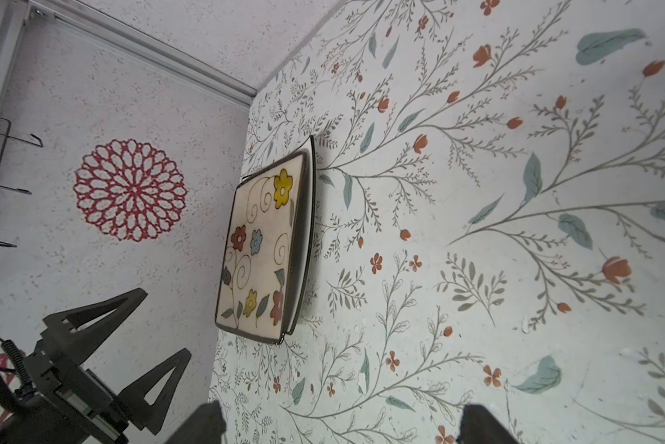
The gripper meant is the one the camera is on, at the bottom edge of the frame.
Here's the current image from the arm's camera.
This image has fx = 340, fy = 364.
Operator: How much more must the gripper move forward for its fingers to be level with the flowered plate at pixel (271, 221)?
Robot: 35 cm forward.
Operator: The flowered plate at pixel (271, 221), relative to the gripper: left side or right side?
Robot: I'm going with left.
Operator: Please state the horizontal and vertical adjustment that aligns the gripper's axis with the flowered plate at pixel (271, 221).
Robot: Shift 9 cm left and 10 cm down.
